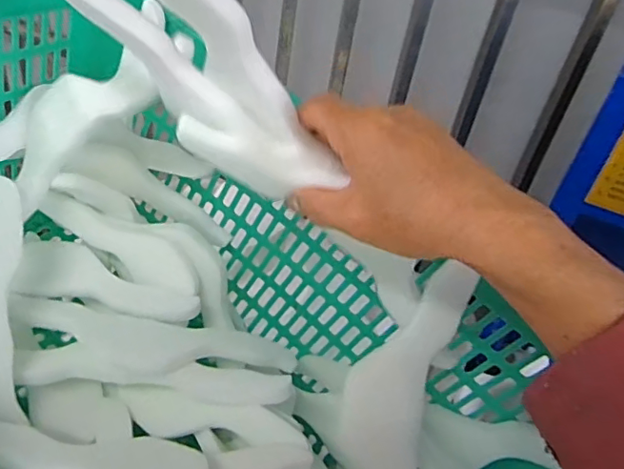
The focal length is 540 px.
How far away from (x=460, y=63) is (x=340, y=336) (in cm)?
50.4

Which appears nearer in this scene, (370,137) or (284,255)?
(370,137)

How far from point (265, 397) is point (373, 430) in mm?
80

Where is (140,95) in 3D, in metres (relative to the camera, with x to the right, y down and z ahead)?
(-0.118, -0.094, 0.361)

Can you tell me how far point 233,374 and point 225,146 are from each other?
17.3 centimetres

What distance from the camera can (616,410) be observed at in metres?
0.274

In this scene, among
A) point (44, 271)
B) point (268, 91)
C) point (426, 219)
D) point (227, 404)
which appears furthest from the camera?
point (44, 271)

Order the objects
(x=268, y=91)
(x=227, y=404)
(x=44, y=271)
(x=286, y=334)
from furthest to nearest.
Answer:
(x=286, y=334)
(x=44, y=271)
(x=227, y=404)
(x=268, y=91)

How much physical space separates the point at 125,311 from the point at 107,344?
4.4cm

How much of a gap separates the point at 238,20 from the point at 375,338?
0.300 metres

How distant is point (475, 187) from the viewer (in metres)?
0.283

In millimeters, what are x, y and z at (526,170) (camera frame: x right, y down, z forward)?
(277, -83, 770)

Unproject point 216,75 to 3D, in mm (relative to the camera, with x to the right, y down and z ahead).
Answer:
(-58, -95, 325)

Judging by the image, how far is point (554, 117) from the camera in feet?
2.389

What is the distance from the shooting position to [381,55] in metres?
0.888

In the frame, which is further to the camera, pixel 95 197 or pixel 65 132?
pixel 95 197

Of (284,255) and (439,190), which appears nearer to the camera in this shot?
(439,190)

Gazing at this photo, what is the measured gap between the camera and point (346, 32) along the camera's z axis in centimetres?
83.4

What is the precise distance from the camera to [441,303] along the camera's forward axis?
383 mm

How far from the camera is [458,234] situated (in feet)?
0.906

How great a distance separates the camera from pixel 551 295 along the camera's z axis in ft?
0.894

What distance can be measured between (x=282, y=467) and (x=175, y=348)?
0.134 metres

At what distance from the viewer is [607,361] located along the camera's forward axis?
274 mm
